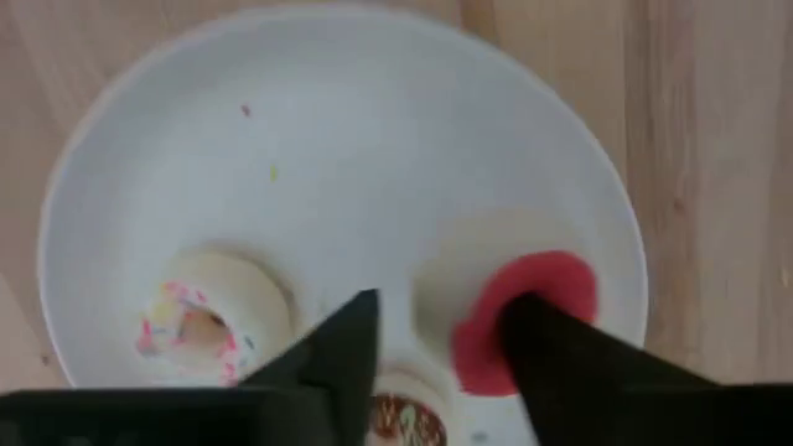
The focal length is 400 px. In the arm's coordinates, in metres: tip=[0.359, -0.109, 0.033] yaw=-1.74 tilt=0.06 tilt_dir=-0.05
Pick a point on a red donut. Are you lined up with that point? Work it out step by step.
Red donut: at (496, 305)
Where the gripper would land: (430, 256)
Offset right in the picture ≈ 0.014 m
Offset up in the picture ≈ 0.002 m
Picture right, in the arm's axes = (cos(yaw), sin(yaw)) = (cos(-1.74), sin(-1.74)) = (-0.168, -0.986)
Picture up, in the arm's axes = (-sin(yaw), cos(yaw)) = (0.986, -0.168)
Move = offset right * picture right + offset up * picture up = 0.014 * (-0.168, -0.986) + 0.002 * (0.986, -0.168) = (0.000, -0.014) m
Goal = tip + move = (0.359, -0.109) + (0.000, -0.014) = (0.359, -0.123) m
Distance to move = sqrt(0.000^2 + (-0.014)^2) = 0.014 m
Lined up (within 0.02 m)? 0.014 < 0.02, so yes
